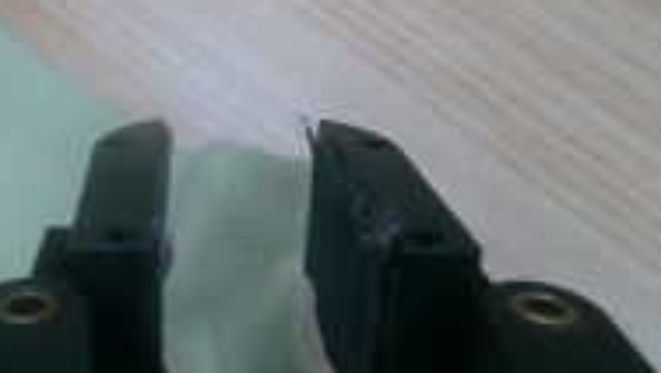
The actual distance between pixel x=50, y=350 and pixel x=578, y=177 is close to 13.4 cm.
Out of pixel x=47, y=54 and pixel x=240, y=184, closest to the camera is pixel x=240, y=184.
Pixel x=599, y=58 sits 18.7 cm from the camera.
